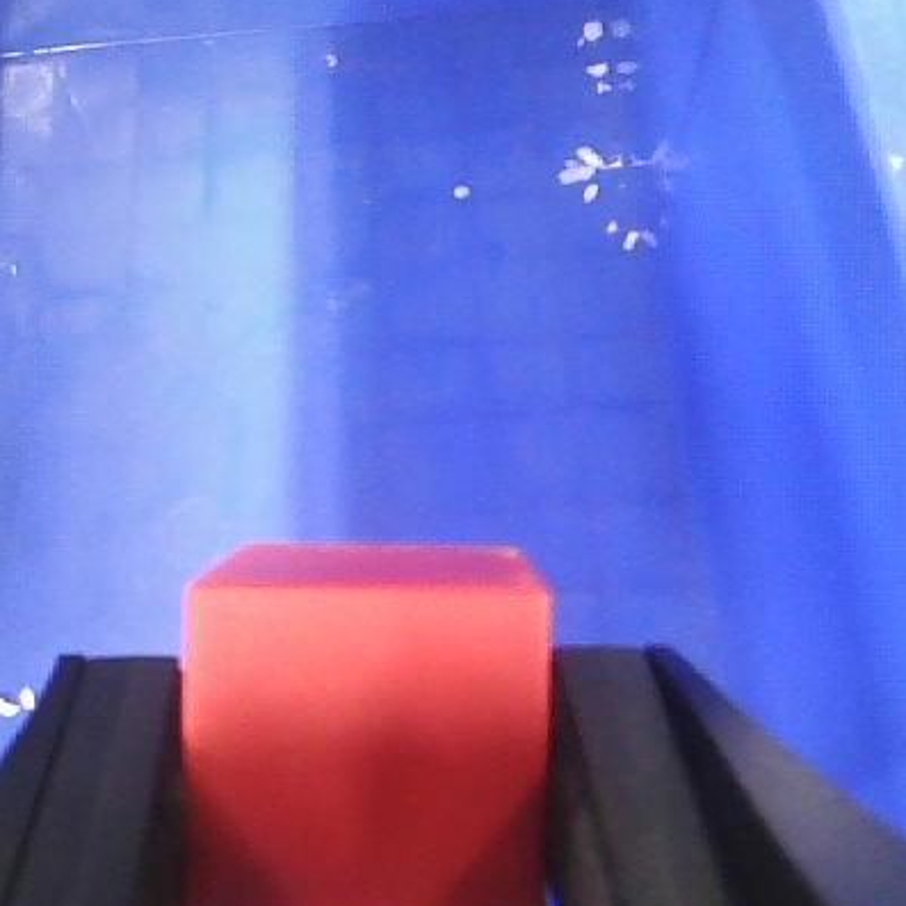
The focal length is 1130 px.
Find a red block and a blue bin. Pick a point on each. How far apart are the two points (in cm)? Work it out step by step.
Red block: pixel (366, 699), depth ≈ 10.4 cm
Blue bin: pixel (85, 254), depth ≈ 42.0 cm
Difference in the image plane ≈ 13.5 cm
Depth difference = 42.0 - 10.4 = 31.6 cm
Straight-line distance = √(difference in the image plane² + depth difference²) = √(13.5² + 31.6²) = 34.4 cm
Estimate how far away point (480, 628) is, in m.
0.104
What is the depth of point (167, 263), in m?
0.415
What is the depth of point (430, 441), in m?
0.372
